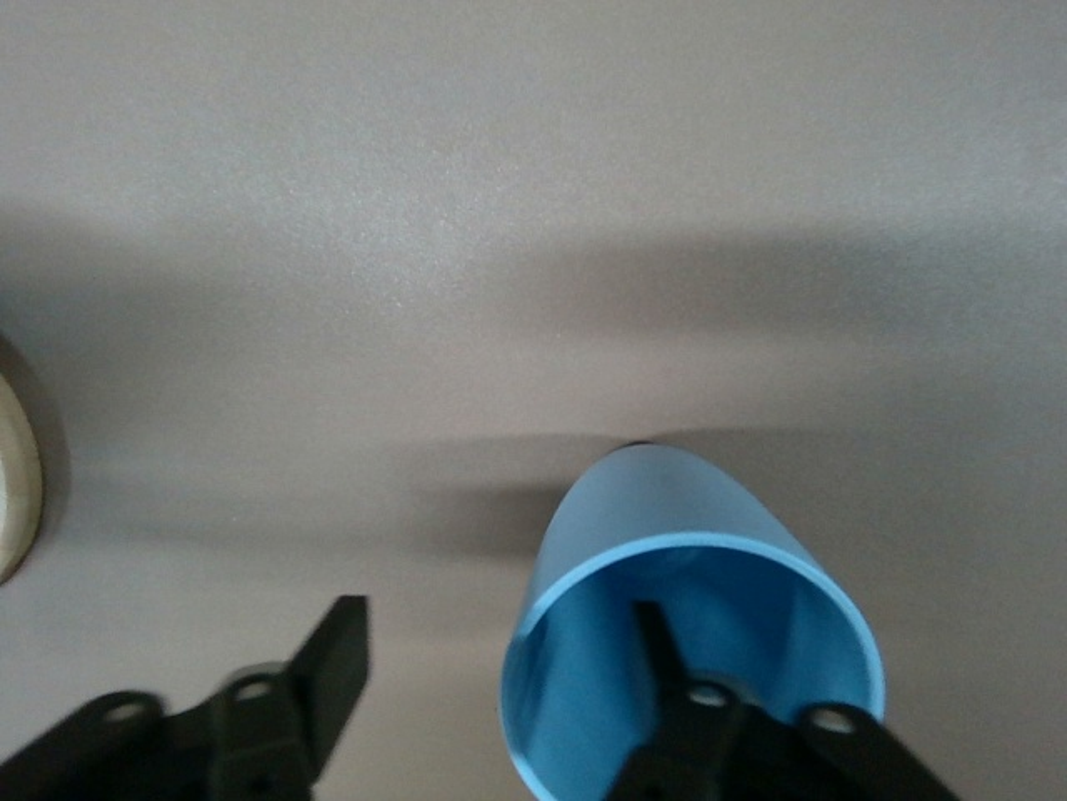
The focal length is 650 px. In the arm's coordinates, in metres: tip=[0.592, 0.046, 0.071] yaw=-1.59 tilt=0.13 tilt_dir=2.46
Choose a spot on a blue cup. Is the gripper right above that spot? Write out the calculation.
Blue cup: pixel (654, 526)
Where the gripper would land: (526, 537)
Gap right in the image ≈ 0.036 m
Gap up in the image ≈ 0.045 m
Image right, in the arm's axes = (cos(yaw), sin(yaw)) = (cos(-1.59), sin(-1.59)) = (-0.019, -1.000)
Image up, in the arm's axes = (-sin(yaw), cos(yaw)) = (1.000, -0.019)
Move = gap right * image right + gap up * image up = 0.036 * (-0.019, -1.000) + 0.045 * (1.000, -0.019) = (0.044, -0.037) m
Goal = tip + move = (0.592, 0.046) + (0.044, -0.037) = (0.636, 0.009) m
Distance to move = sqrt(0.044^2 + (-0.037)^2) = 0.057 m
Lined up (within 0.02 m)? 0.057 >= 0.02, so no
